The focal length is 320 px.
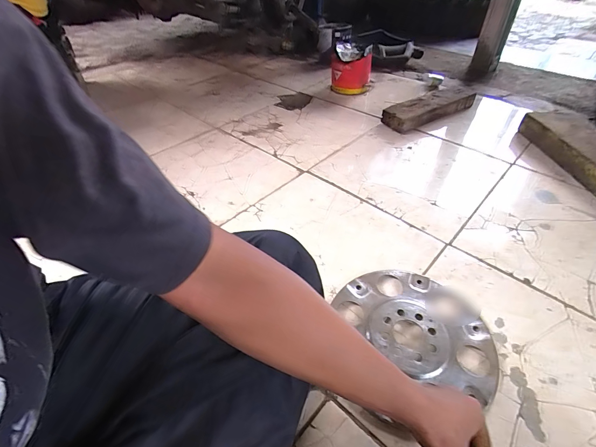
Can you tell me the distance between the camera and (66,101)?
0.19m

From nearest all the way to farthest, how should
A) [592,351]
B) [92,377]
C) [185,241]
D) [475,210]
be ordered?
[185,241], [92,377], [592,351], [475,210]

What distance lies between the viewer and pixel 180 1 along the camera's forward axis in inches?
37.13

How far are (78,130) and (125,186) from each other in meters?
0.04

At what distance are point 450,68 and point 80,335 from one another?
5.579 feet

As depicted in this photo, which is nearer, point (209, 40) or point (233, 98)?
point (233, 98)

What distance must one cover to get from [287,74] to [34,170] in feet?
4.79

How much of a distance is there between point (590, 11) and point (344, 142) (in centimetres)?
202.7

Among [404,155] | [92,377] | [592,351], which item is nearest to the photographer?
[92,377]

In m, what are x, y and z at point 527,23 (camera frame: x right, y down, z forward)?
(1.258, -1.099, 1.744)

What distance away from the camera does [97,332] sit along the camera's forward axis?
371 millimetres

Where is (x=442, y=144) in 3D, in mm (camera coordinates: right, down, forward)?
(437, -240, 960)

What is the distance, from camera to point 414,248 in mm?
674

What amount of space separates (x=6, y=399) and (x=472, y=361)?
21.80 inches

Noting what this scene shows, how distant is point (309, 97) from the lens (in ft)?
4.24

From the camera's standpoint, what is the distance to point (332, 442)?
16.60 inches

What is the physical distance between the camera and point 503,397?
458 mm

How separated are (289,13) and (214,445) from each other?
1241mm

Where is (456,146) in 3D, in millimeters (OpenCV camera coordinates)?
(465, -227, 934)

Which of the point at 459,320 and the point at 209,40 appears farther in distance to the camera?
the point at 209,40

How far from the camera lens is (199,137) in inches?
41.32

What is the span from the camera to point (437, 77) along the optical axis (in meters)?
1.26
